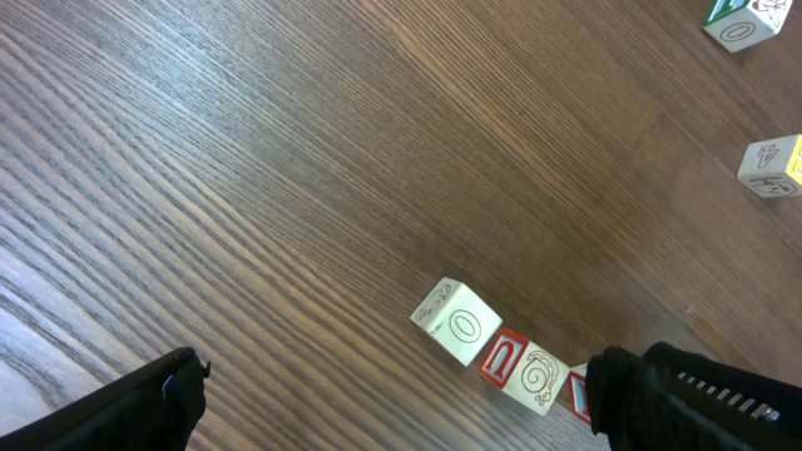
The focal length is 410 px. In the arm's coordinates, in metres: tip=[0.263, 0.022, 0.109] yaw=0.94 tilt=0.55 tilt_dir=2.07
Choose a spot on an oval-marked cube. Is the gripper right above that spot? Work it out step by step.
Oval-marked cube: pixel (744, 20)
Going straight down, the gripper lands at: (341, 298)
Offset right in the image ≈ 0.253 m
Offset up in the image ≈ 0.175 m
Image right, in the arm's axes = (cos(yaw), sin(yaw)) = (cos(0.94), sin(0.94)) = (0.590, 0.808)
Image up, in the arm's axes = (-sin(yaw), cos(yaw)) = (-0.808, 0.590)
Move = offset right × image right + offset up × image up = 0.253 × (0.590, 0.808) + 0.175 × (-0.808, 0.590) = (0.008, 0.308) m
New position = tip + move = (0.263, 0.022) + (0.008, 0.308) = (0.271, 0.330) m
Length of the move = √(0.008² + 0.308²) = 0.308 m
Lined up (within 0.02 m)? 0.308 ≥ 0.02, so no
